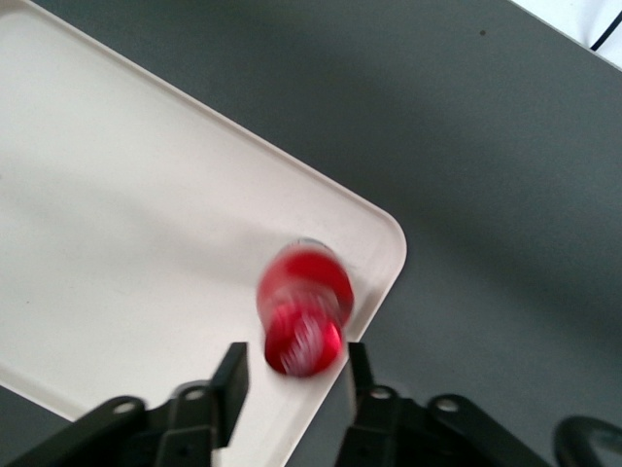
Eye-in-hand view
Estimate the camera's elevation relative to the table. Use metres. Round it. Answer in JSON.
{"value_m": 0.31}
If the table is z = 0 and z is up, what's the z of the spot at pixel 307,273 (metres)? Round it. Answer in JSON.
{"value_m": 0.13}
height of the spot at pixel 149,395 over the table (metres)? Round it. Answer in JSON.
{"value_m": 0.00}
